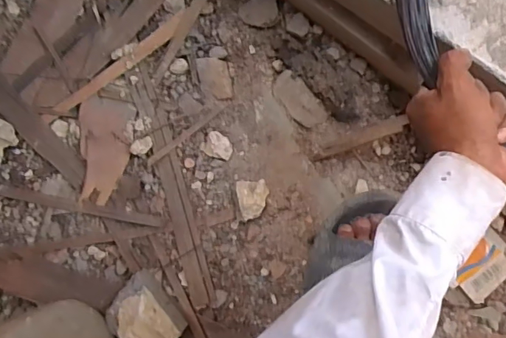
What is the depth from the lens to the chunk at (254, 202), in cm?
58.4
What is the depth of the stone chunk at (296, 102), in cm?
57.1
